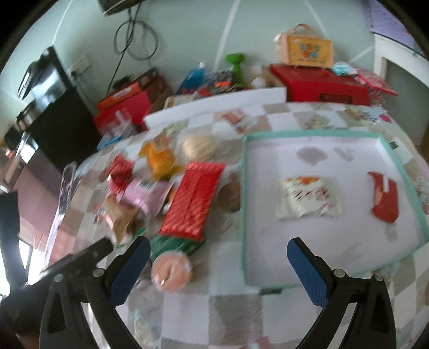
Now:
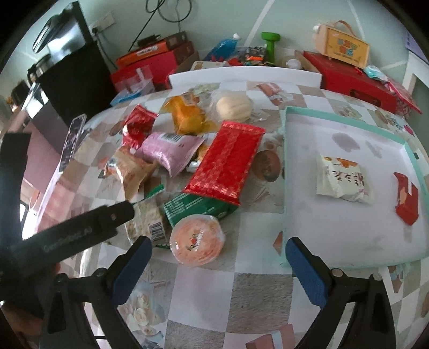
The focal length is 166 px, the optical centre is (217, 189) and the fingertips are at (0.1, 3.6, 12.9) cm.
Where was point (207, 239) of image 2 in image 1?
[178, 270]
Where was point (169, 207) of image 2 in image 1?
[151, 245]
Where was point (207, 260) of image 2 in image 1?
[179, 287]
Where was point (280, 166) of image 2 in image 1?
[243, 196]
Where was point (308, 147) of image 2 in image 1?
[270, 171]
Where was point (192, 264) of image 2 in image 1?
[169, 291]
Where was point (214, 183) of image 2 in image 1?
[180, 224]
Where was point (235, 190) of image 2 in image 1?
[197, 227]
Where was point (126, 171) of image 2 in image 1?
[114, 218]
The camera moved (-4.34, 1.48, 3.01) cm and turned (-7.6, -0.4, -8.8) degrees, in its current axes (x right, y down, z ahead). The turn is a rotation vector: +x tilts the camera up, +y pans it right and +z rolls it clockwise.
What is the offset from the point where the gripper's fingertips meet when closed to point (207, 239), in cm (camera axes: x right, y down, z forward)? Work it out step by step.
Match in image 1: (178, 270)
Lens distortion: too large to triangulate
Depth by eye ~ 13.7 cm
Right of the camera ~ -0.9 cm
Down from the camera ~ 4.3 cm
From the fingertips = (right, down, depth) - fingertips = (-0.9, 4.3, 13.7) - (0.1, 3.6, 12.9) = (-1.0, 0.7, 0.8) cm
Between the fingers? maybe
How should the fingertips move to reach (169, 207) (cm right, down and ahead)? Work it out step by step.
Match in image 1: (151, 245)
Lens distortion: too large to triangulate
Depth by eye ~ 17.2 cm
Right of the camera ~ -5.1 cm
Down from the camera ~ 2.0 cm
From the fingertips = (right, down, depth) - fingertips = (-5.1, 2.0, 17.2) - (0.1, 3.6, 12.9) = (-5.2, -1.6, 4.3) cm
Between the fingers? no
